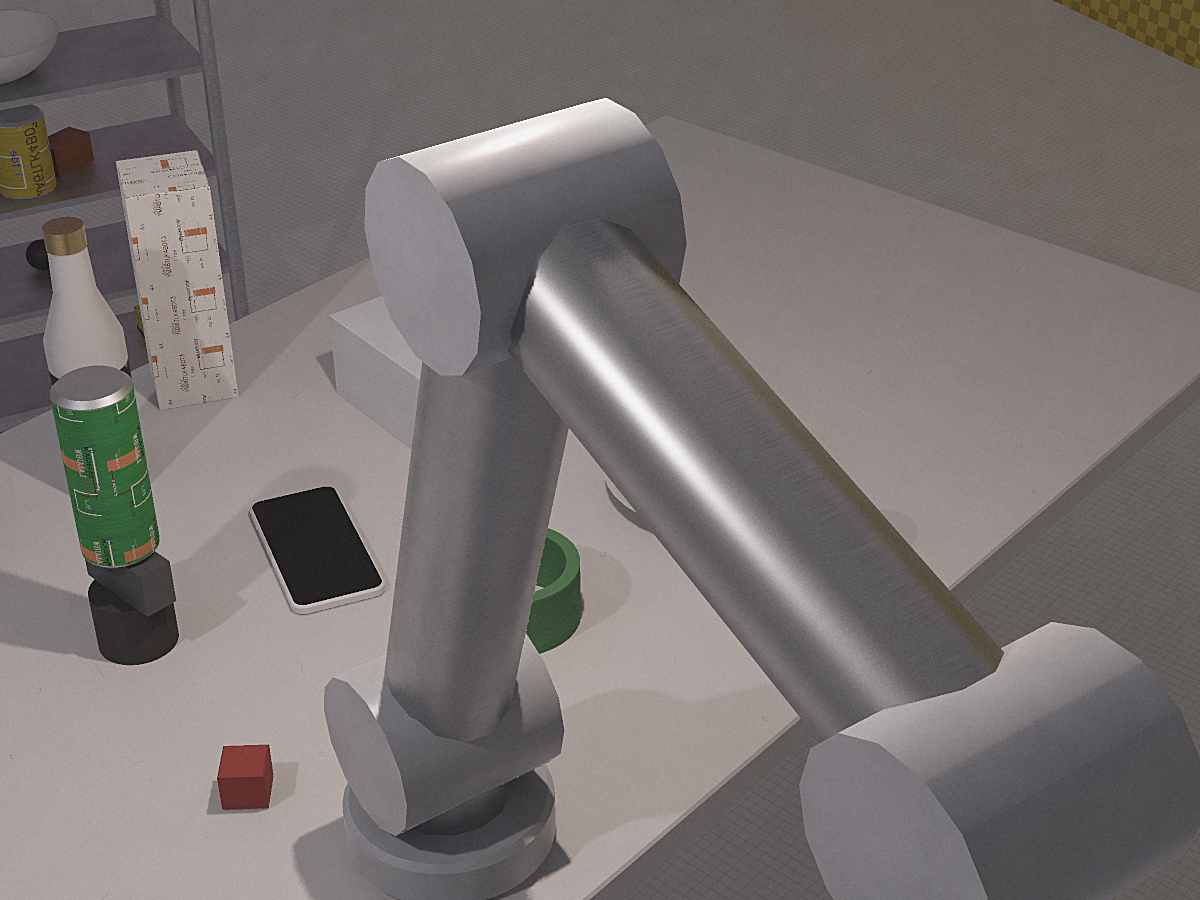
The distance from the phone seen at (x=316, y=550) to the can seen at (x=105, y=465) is 0.23 m.
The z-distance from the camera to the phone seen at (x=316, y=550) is 1.41 m.
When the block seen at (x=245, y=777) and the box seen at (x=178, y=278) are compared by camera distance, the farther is the box.
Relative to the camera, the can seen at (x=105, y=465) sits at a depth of 1.22 m.
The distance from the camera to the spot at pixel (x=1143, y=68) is 4.01 m.
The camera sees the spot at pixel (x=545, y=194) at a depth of 0.79 m.
